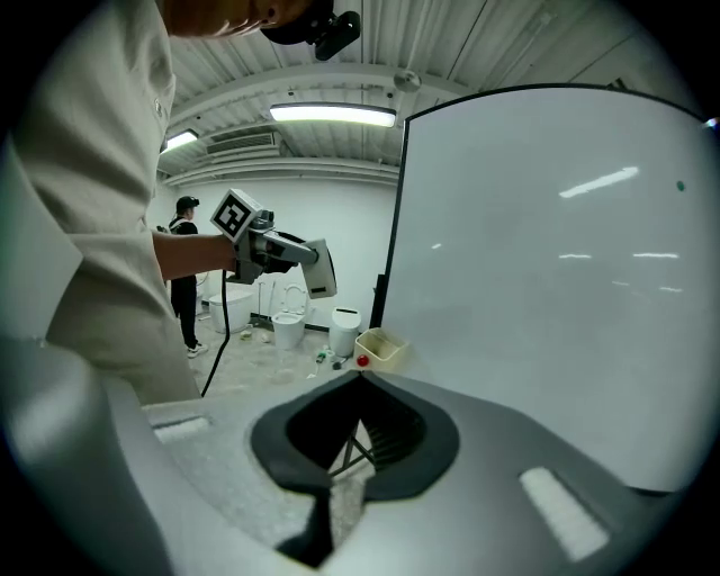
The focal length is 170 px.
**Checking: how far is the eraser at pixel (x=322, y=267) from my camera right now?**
Around 30.8 cm.

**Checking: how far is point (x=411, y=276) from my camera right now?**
Around 45.8 cm.

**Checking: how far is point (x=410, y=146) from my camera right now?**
Around 45.4 cm.

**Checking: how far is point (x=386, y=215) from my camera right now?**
Around 257.9 cm.

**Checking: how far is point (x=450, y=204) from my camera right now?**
Around 37.2 cm.

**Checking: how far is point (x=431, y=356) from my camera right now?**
Around 39.8 cm.

